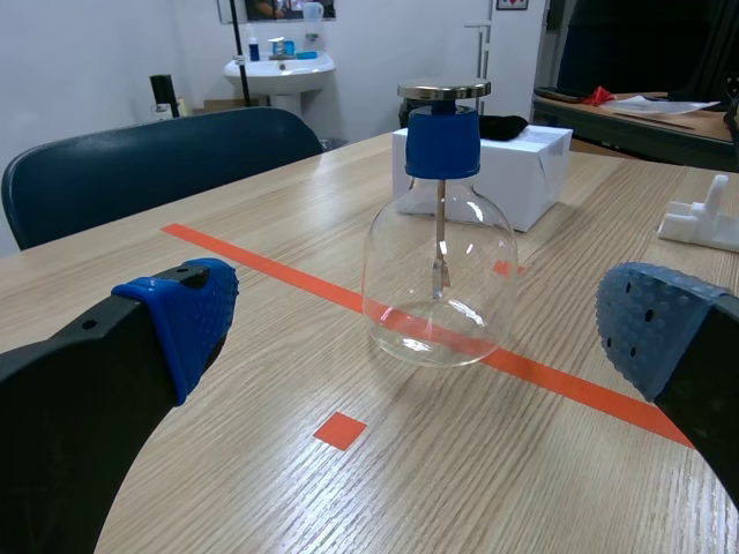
Depth estimate for the electroscope, please. No need to be exact. -> 23 cm.
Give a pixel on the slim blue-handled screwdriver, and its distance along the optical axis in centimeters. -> Can't see any slim blue-handled screwdriver.
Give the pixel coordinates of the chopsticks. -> Not in frame.
